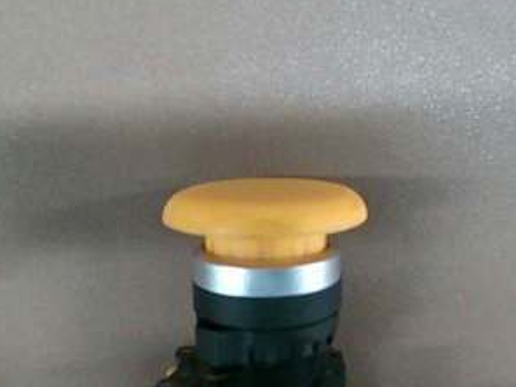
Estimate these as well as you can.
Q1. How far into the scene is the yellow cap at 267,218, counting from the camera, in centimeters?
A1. 12.5 cm

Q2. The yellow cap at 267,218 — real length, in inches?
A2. 1.5 in

